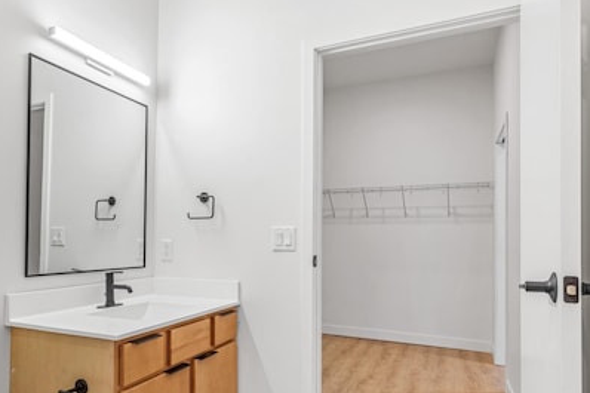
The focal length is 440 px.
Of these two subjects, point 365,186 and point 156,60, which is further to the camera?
point 365,186

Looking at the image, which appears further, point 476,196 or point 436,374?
point 476,196

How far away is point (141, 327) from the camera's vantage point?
4.61 ft

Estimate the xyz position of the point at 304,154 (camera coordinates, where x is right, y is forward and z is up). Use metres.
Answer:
(0.03, 2.06, 0.18)

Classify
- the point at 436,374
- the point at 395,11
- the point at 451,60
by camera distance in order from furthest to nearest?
the point at 451,60 → the point at 436,374 → the point at 395,11

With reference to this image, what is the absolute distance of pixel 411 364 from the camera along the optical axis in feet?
12.4

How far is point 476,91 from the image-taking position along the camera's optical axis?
448 centimetres

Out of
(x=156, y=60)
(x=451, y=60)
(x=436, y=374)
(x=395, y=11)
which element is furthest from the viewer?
(x=451, y=60)

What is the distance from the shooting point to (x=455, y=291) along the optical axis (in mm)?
4383

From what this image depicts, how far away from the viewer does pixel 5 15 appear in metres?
1.56

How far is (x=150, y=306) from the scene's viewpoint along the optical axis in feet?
6.43

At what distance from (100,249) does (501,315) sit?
329 cm

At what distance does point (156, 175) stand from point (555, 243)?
1836 millimetres

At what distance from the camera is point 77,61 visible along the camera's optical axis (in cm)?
188

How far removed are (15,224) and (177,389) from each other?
88cm

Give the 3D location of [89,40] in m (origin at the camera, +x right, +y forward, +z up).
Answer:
(-0.95, 1.98, 0.71)

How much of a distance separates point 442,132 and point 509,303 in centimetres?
180

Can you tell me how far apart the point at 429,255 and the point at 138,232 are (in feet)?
10.3

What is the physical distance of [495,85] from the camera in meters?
4.15

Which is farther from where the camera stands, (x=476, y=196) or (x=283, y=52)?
(x=476, y=196)

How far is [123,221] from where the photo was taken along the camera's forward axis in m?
2.10

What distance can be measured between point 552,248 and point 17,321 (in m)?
1.69

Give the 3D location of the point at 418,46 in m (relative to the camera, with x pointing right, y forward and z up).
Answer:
(0.97, 3.92, 1.20)
